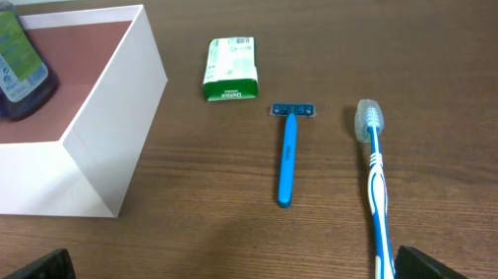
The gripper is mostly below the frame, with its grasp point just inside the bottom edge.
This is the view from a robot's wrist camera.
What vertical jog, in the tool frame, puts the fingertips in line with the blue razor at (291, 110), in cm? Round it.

2 cm down

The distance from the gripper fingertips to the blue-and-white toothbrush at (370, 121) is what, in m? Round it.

about 0.22 m

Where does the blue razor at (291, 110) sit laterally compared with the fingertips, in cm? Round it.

6 cm to the right

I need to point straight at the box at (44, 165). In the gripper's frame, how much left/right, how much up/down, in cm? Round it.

12 cm to the left and 3 cm down

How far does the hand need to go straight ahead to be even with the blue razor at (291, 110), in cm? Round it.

about 23 cm

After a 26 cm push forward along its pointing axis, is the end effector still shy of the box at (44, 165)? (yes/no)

no

